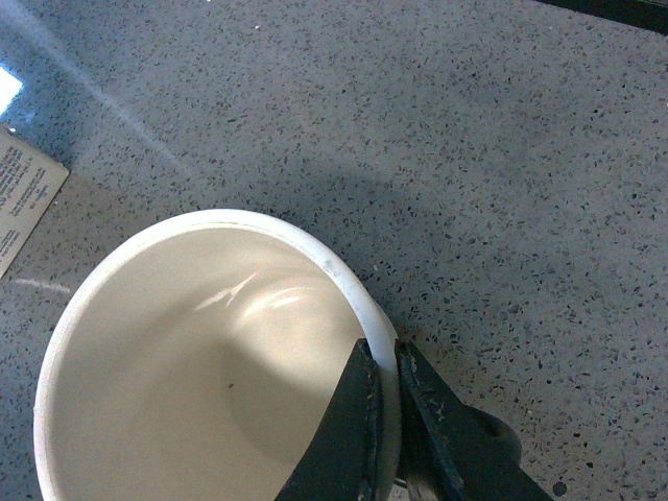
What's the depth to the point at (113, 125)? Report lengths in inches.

9.7 inches

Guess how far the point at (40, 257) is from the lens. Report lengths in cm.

23.0 centimeters

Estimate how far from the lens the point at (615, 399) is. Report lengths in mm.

165 millimeters

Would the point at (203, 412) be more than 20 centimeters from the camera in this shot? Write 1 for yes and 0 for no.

0

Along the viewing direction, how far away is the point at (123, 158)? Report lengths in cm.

23.9 centimeters

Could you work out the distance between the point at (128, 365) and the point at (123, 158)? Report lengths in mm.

157 millimeters

